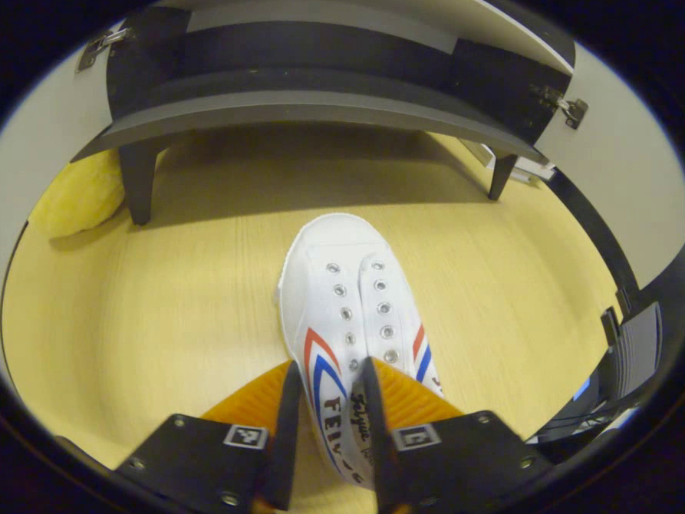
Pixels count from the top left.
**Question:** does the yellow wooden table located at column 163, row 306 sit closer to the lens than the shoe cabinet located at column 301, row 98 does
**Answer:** No

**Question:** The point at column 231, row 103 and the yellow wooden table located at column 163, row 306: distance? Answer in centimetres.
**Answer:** About 18.4 cm

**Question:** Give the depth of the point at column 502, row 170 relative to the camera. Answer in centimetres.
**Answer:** About 28.3 cm

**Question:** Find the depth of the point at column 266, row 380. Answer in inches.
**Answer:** About 4.2 in

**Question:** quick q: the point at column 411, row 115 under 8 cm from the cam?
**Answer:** No

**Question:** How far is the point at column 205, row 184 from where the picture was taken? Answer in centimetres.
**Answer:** About 24.0 cm

